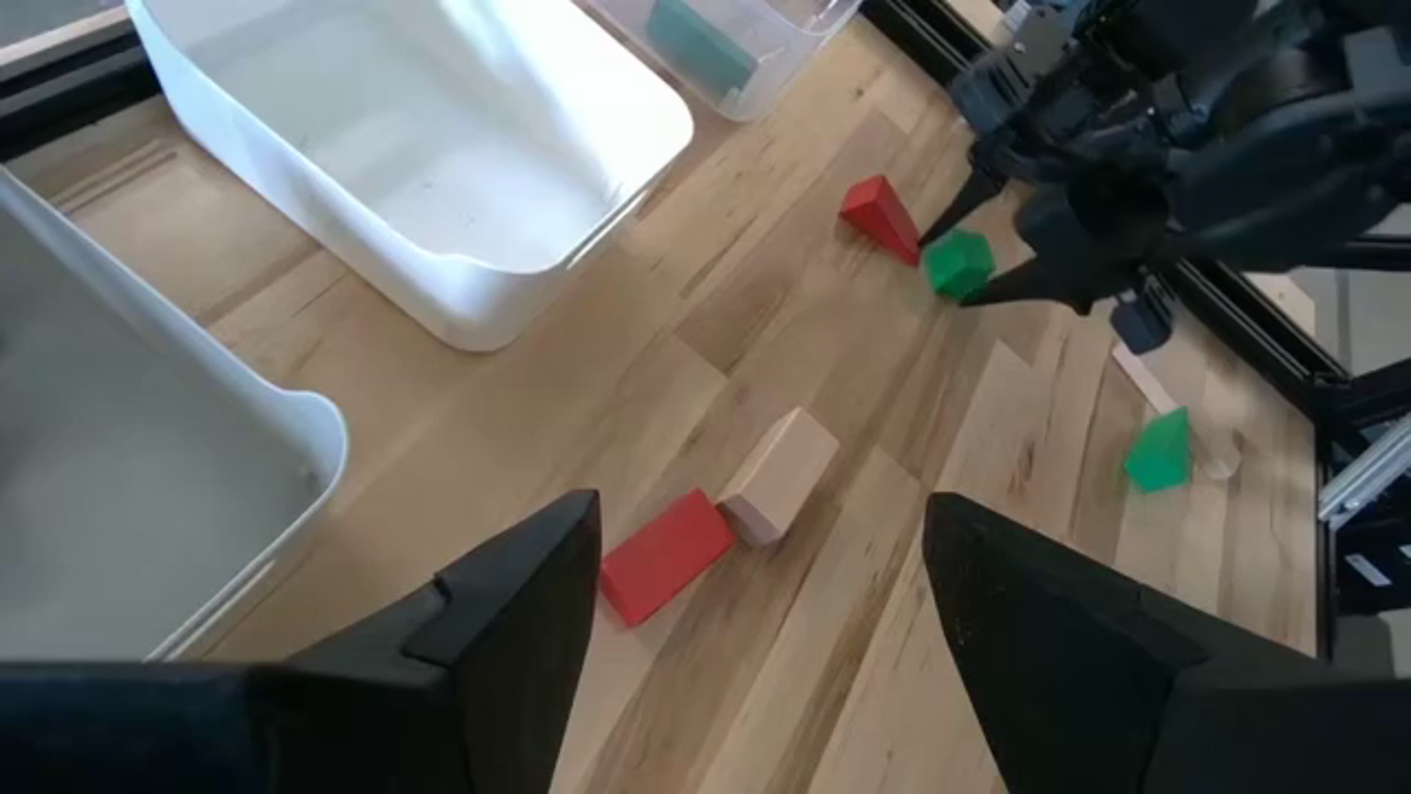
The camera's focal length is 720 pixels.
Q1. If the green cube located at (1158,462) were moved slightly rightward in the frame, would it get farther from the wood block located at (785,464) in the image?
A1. yes

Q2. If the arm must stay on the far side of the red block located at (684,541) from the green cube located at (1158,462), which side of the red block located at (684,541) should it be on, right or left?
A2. left

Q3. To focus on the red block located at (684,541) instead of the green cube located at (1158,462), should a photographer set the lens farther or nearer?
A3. nearer

